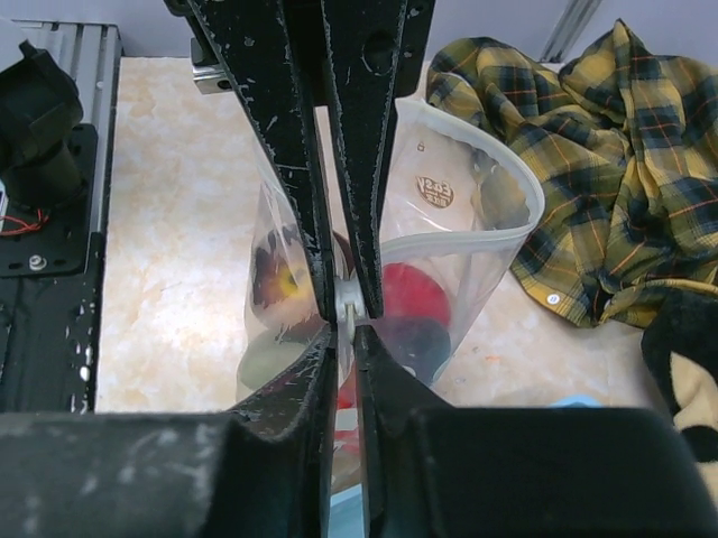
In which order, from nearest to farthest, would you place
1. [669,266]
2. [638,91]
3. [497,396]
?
[497,396], [669,266], [638,91]

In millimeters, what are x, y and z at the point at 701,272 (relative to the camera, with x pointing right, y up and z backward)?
(366, 0, -464)

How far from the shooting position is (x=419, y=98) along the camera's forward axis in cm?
62.6

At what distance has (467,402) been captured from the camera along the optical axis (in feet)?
1.313

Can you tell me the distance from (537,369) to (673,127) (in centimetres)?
34.4

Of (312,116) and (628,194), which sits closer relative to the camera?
(312,116)

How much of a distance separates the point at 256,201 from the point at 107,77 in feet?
0.902

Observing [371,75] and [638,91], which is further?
[638,91]

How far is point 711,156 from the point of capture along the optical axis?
0.530m

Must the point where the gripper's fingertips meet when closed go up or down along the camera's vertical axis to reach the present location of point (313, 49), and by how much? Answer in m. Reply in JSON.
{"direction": "up", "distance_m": 0.072}

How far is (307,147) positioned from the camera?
4.37 inches

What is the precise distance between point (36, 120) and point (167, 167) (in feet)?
0.506

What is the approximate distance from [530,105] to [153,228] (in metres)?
0.533

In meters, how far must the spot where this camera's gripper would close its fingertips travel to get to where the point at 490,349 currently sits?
0.319

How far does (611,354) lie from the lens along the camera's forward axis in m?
0.453

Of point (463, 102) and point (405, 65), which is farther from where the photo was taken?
point (463, 102)

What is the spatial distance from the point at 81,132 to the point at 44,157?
0.126 meters

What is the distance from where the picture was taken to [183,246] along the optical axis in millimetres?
440

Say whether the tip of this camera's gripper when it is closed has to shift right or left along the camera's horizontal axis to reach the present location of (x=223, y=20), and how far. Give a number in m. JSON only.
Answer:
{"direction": "left", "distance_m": 0.025}

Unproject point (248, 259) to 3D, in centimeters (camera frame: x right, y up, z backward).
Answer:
(-11.1, 1.3, -44.4)

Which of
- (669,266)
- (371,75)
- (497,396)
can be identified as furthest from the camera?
(669,266)

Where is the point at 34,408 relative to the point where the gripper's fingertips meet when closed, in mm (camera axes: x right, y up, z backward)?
(-248, -85, -187)

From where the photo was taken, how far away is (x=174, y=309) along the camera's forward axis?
0.402 metres

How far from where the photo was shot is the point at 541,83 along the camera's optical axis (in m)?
0.641

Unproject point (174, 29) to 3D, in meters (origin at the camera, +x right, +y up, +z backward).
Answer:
(-0.266, 0.351, -0.628)

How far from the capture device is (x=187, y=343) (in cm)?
38.8

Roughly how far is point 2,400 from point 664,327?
56.8 cm
